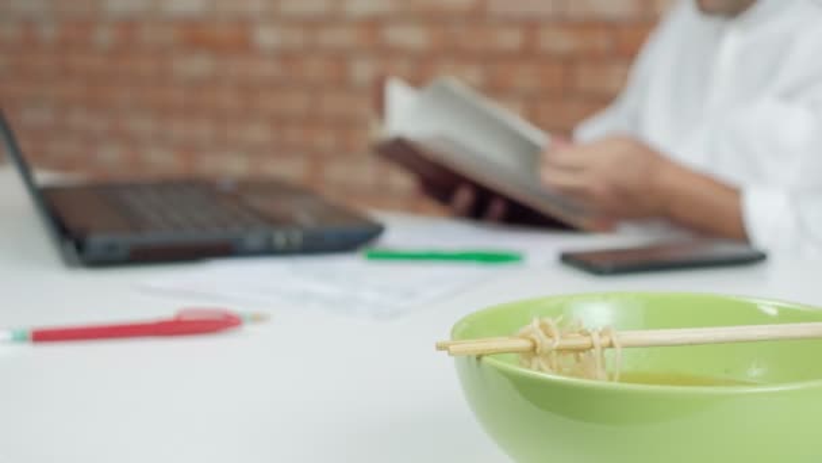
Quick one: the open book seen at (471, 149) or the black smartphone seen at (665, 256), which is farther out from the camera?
The open book
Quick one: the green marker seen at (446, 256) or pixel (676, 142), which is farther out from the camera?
Pixel (676, 142)
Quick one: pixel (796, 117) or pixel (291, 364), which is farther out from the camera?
Pixel (796, 117)
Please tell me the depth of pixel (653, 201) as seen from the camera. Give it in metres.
Approx. 1.63 meters
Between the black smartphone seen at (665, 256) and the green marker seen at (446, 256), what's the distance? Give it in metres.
Approx. 0.16 meters
